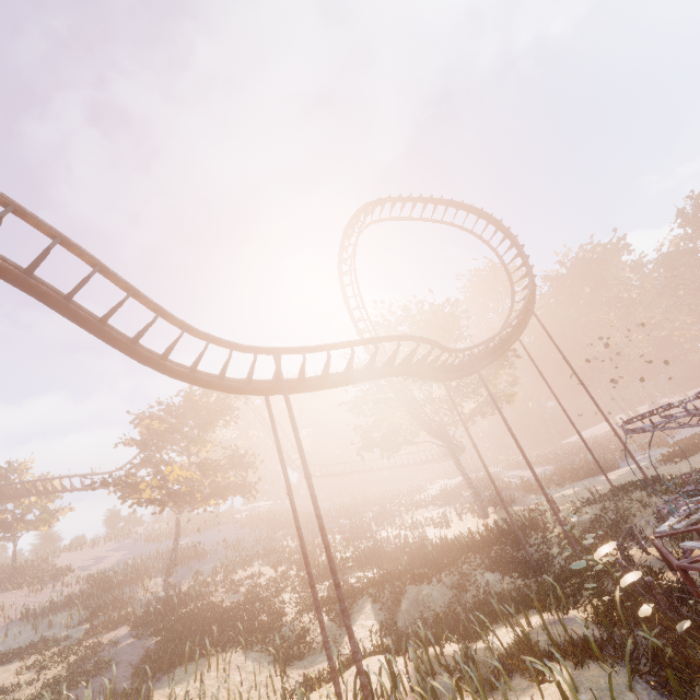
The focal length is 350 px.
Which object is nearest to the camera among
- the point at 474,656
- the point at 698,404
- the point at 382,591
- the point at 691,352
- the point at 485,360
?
the point at 474,656

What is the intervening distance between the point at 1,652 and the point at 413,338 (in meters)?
30.8

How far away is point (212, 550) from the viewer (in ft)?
122

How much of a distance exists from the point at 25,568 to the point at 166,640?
3580 centimetres

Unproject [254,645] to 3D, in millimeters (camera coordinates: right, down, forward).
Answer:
(-4174, 12904, 15266)

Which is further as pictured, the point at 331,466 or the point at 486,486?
the point at 331,466

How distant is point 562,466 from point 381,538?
2780 centimetres

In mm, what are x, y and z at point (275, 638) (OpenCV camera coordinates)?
(-3241, 12467, 15141)

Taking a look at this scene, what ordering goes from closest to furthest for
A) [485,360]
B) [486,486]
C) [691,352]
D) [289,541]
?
[485,360]
[289,541]
[486,486]
[691,352]

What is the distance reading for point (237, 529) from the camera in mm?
47125

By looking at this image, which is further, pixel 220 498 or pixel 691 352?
pixel 691 352

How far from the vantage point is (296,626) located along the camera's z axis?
15.7 m

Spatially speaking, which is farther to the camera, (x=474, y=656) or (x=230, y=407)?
(x=230, y=407)

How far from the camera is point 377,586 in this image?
17.1m

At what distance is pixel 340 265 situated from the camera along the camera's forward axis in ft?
79.7

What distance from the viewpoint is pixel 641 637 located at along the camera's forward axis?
8.00 meters

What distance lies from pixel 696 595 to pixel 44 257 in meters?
17.1

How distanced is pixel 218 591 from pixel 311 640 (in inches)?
521

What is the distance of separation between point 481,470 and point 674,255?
5675 cm

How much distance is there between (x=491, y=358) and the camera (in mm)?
19797

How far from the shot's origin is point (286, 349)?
1130cm

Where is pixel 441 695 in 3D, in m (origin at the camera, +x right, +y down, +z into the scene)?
(2.26, 8.53, 8.66)

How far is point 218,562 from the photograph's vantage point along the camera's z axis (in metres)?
32.5
